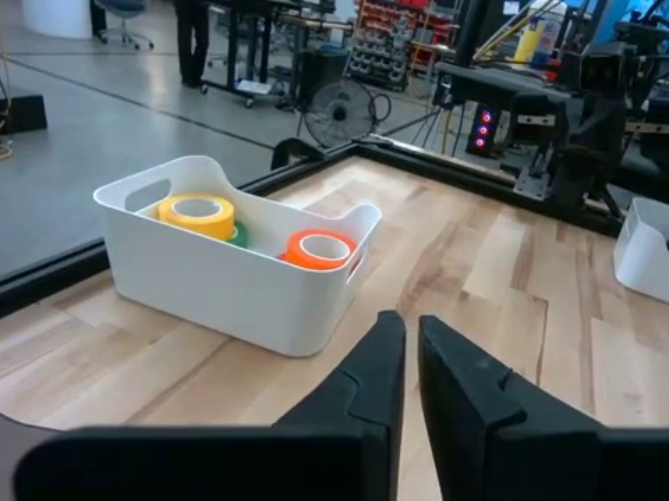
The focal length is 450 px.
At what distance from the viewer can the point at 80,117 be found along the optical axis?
327.5 cm

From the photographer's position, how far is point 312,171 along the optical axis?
0.685m

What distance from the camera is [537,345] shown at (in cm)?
39.3

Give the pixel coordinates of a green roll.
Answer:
(239, 234)

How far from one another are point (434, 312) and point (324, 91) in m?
3.302

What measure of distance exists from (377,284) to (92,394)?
253 mm

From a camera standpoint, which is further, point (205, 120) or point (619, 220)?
point (205, 120)

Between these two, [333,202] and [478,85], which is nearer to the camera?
[333,202]

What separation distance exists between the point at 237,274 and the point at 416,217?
35.0 cm

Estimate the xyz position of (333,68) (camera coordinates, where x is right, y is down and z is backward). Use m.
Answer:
(0.001, -1.796, -4.476)

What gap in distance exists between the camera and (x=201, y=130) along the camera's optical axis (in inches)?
134.82

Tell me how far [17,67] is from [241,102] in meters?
1.804

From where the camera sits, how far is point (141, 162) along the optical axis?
2.780 metres

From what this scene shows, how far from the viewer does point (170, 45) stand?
5.591 meters

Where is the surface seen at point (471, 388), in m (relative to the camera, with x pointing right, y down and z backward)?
(0.021, 0.021, -0.067)

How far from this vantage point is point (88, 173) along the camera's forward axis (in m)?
2.536

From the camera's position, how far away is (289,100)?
4.540 m

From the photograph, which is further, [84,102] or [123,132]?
[84,102]
